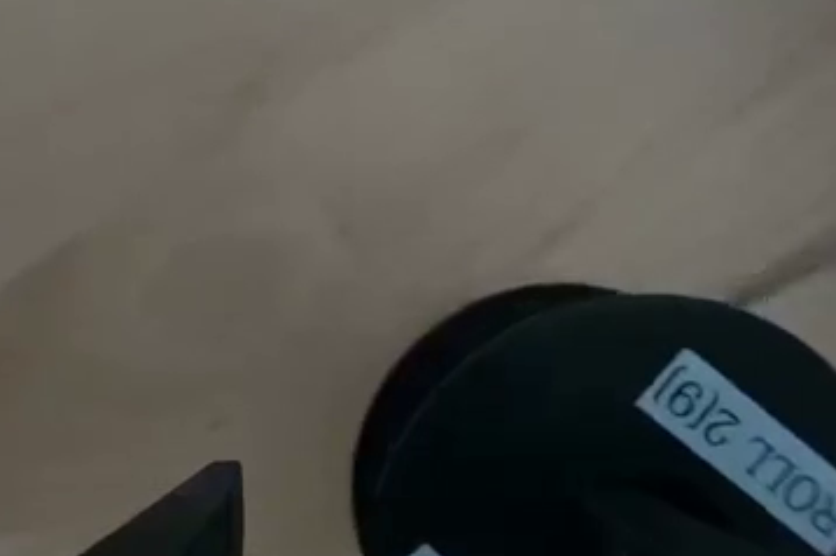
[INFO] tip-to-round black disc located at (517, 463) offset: 1.3 cm right, 1.3 cm up, 1.5 cm back
